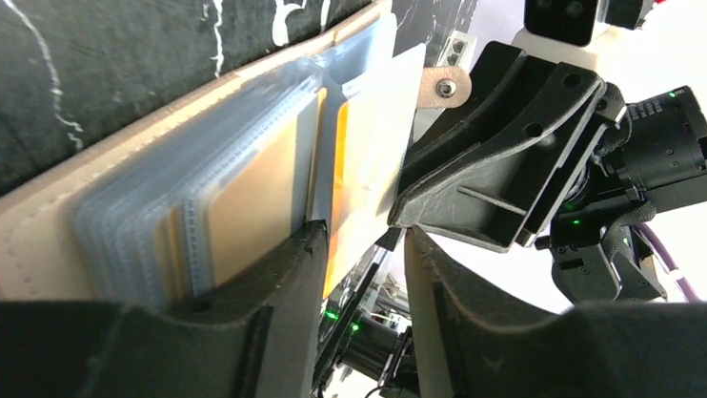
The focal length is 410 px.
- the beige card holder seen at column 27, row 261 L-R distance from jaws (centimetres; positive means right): -5
